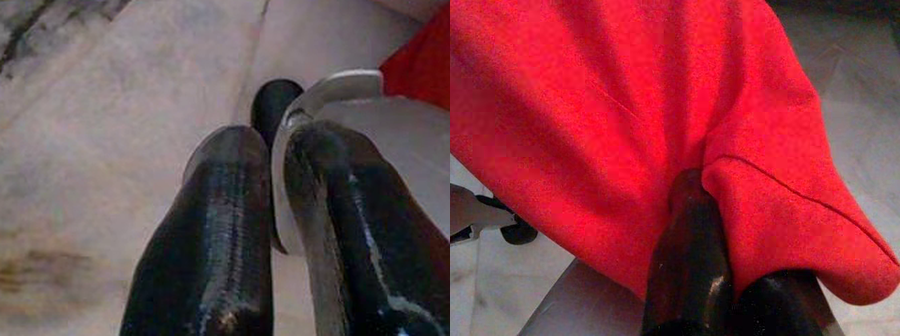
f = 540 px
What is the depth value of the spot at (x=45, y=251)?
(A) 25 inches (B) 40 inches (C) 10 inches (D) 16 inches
(A) 25 inches

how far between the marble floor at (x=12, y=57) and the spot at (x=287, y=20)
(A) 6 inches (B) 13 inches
(B) 13 inches

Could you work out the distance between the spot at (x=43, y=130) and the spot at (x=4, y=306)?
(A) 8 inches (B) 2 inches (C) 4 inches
(A) 8 inches

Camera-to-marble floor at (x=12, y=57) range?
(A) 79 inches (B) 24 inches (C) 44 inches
(B) 24 inches

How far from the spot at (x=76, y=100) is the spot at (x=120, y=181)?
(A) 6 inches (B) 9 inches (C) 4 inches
(C) 4 inches

